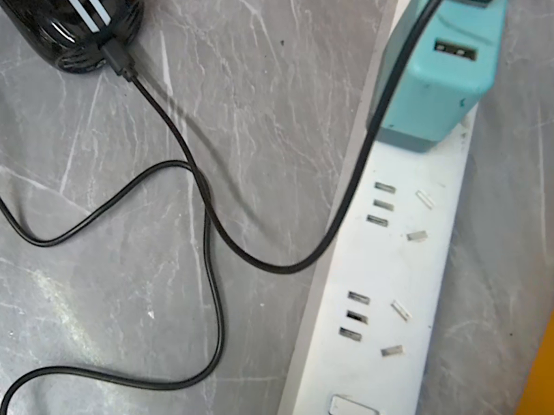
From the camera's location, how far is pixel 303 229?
0.670 feet

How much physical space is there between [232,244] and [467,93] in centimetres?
10.1

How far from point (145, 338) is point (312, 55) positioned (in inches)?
5.64

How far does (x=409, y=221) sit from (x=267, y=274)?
5.9 centimetres

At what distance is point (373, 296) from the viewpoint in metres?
0.18

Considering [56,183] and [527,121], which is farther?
[527,121]

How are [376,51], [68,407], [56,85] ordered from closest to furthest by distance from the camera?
[68,407]
[56,85]
[376,51]

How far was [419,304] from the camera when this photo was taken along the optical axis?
177 millimetres

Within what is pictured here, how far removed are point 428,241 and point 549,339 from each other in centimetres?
6.6

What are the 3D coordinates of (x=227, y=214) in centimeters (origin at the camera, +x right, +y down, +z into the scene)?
(-2.3, 0.3, 20.1)

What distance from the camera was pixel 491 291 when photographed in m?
0.21

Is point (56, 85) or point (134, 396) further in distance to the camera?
point (56, 85)

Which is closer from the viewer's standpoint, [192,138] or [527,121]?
[192,138]

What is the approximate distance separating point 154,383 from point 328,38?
167 mm

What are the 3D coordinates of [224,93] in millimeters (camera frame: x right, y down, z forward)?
(-26, -50, 214)

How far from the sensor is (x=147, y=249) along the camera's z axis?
193 mm

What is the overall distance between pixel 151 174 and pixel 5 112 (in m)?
0.07

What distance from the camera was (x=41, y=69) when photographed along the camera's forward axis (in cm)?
20.4

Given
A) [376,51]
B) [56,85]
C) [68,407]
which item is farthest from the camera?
[376,51]

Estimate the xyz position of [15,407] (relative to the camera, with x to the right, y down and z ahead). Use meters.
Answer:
(-0.107, 0.076, 0.171)

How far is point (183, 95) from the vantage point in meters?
0.21

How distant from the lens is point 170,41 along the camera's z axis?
8.52 inches

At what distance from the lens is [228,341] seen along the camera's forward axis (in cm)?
18.9
